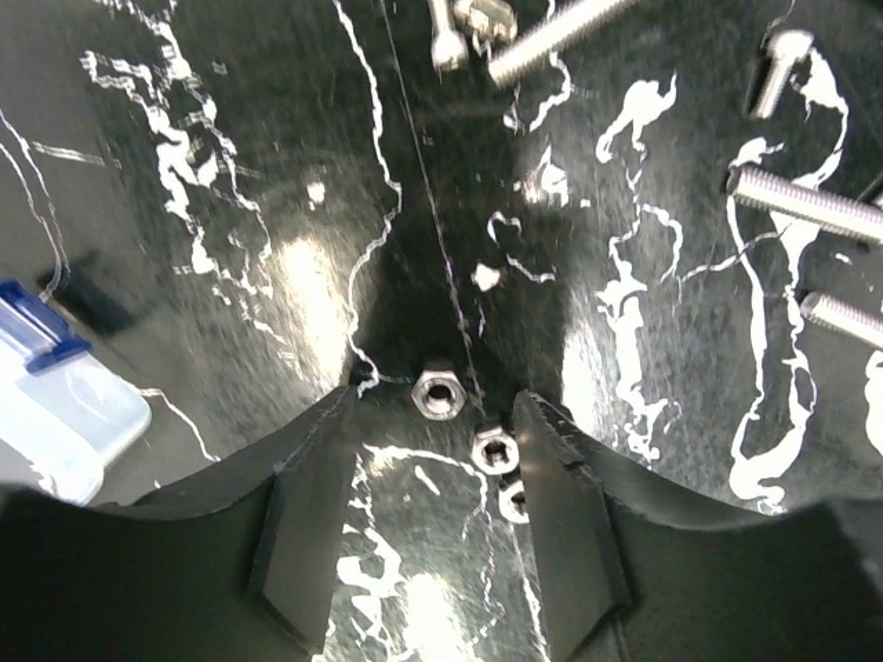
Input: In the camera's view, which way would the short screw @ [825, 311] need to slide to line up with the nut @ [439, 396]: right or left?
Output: Left
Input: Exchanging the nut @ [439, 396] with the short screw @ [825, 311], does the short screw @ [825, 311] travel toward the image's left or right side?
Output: Left
